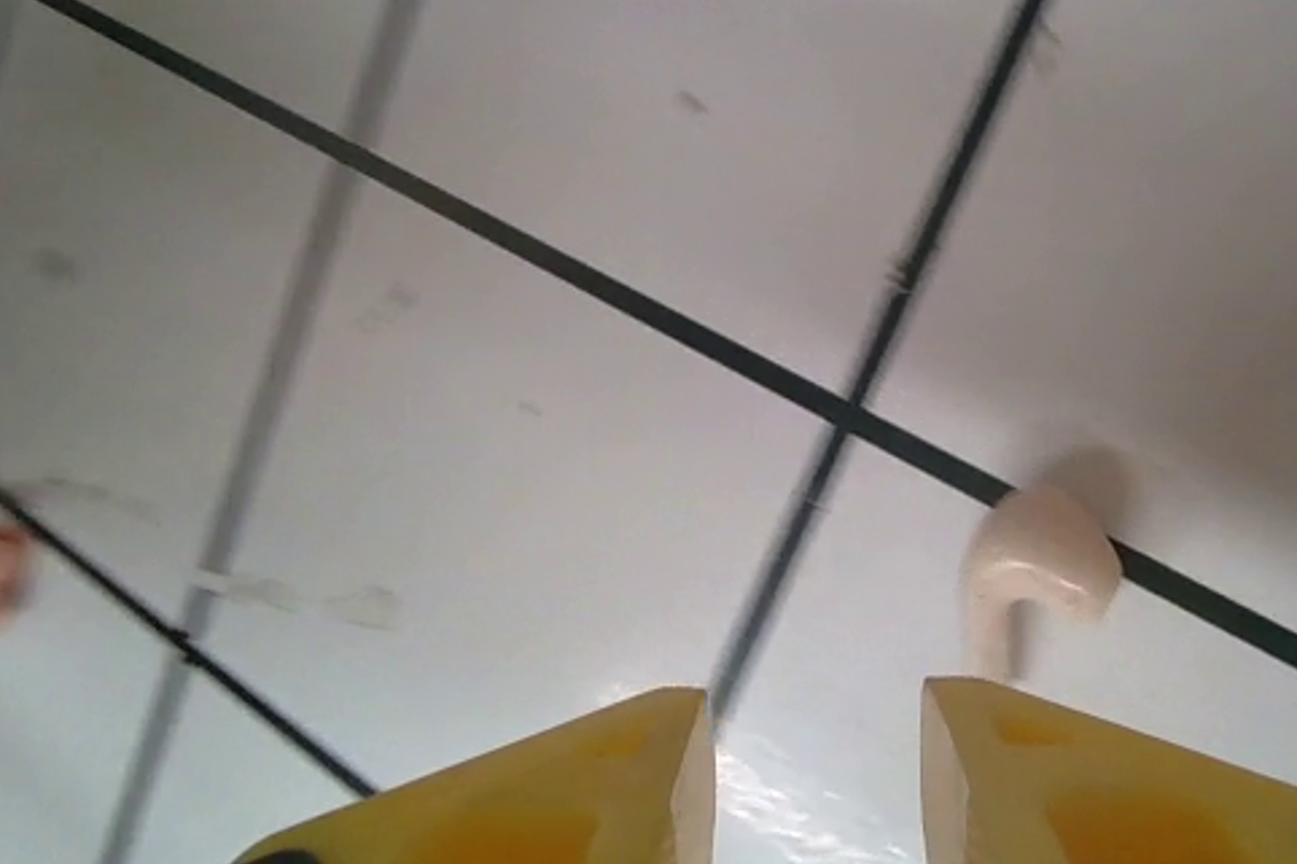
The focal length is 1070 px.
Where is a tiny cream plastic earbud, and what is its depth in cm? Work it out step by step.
Pixel: (1040, 550)
Edges: (966, 621), (1098, 524)
Apparent size = √((1098 − 966)² + (621 − 524)²) = 164 px
Actual size ≈ 2.2 cm
Depth = focal length × actual size ÷ apparent size = 1070 × 2.2 ÷ 164 = 14.4 cm
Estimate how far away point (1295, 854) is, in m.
0.061
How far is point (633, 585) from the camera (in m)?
0.164
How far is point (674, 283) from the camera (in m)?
0.160
